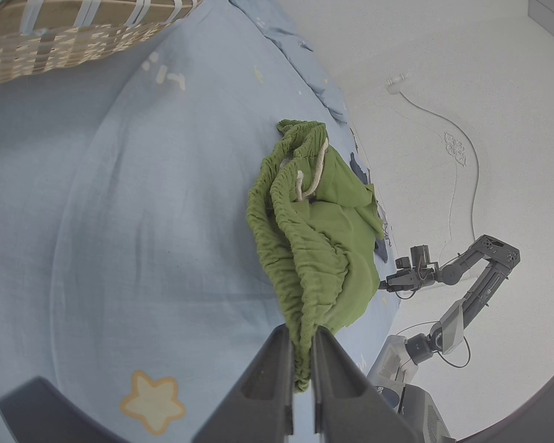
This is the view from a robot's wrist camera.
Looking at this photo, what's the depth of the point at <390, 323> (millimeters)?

533 mm

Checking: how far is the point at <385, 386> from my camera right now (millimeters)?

239 mm

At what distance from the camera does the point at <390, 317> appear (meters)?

0.541 m

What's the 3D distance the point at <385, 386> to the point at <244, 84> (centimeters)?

56.2 cm

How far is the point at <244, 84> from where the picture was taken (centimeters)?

25.1 cm

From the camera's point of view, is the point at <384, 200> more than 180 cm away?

no

